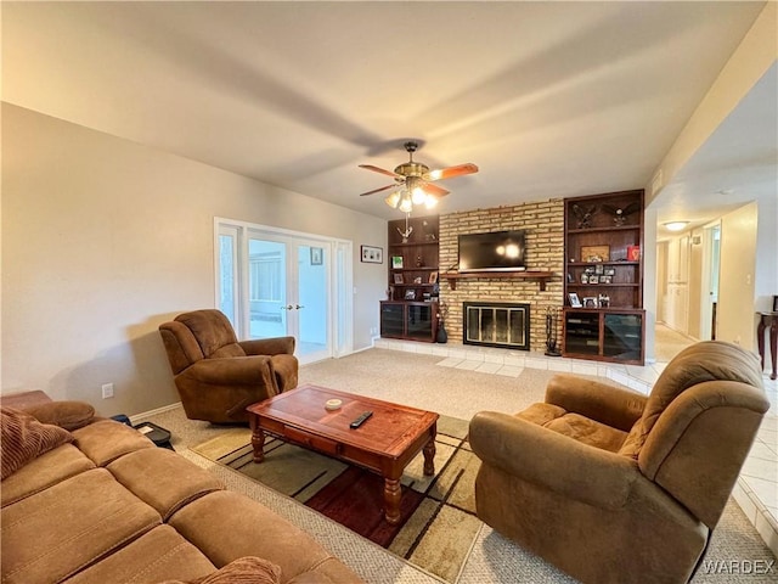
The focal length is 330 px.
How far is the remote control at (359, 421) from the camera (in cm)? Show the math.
Opposite edges: (350, 428), (372, 411)
Actual size across the view ≈ 16.7 cm
Size in pixels = sqrt((372 - 350)^2 + (428 - 411)^2) = 28 px
Depth = focal length * actual size / size in pixels = 330 * 16.7 / 28 = 196.8 cm
